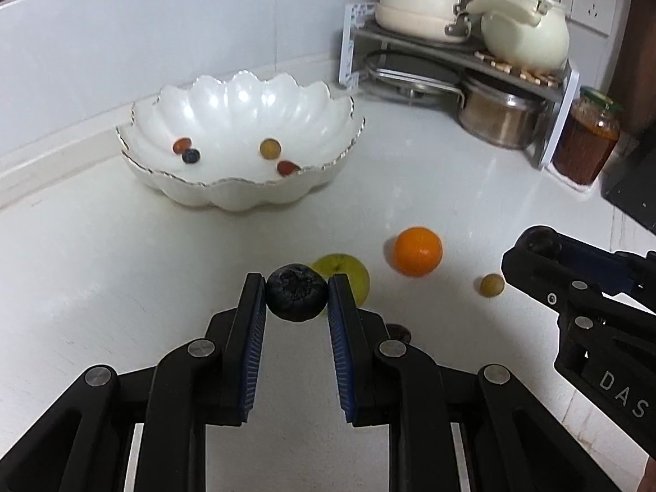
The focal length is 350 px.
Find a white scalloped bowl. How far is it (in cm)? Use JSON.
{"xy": [226, 119], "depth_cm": 48.7}
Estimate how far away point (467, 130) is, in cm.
53.3
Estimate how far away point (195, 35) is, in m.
0.45
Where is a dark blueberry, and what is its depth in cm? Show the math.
Location: (295, 289)
Edges: (274, 271), (317, 314)
Apparent size = √((317 − 274)² + (314 − 271)²) = 61 px
Physical size ≈ 2.2 cm
Depth = focal length × physical size ÷ apparent size = 350 × 2.2 ÷ 61 = 12.6 cm
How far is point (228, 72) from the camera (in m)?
0.52
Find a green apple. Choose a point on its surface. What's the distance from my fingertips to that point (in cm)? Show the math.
Where the fingertips would meet: at (295, 285), depth ≈ 13.1 cm
Green apple: at (332, 264), depth ≈ 25.0 cm
Forward = object depth − fingertip depth = 25.0 − 13.1 = 11.9 cm
Right of the fingertips ≈ 2.7 cm
Down from the fingertips ≈ 1.6 cm
Total distance = √(forward² + right² + down²) = √(11.9² + 2.7² + 1.6²) = 12.3 cm
